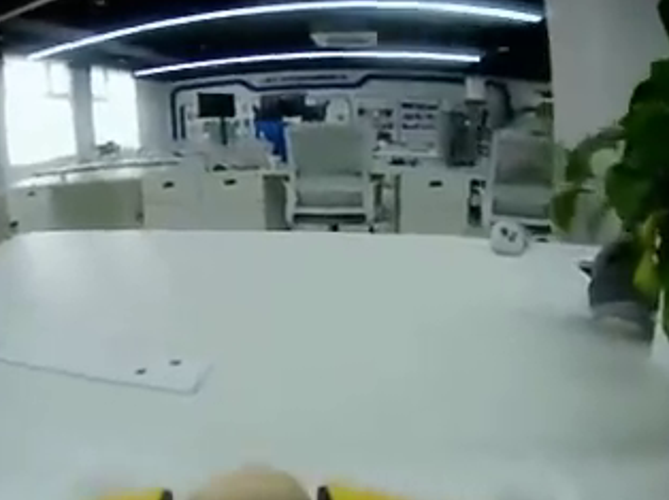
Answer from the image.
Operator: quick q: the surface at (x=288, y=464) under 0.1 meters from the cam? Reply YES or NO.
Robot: NO
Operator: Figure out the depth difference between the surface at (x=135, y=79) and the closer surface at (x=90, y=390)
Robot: 5.618 meters
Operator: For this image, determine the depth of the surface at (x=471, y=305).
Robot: 0.528 meters
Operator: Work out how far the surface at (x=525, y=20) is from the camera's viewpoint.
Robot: 4.461 meters
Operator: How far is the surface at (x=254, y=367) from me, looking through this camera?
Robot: 0.375 meters
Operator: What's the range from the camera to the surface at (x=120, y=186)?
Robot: 3.069 meters
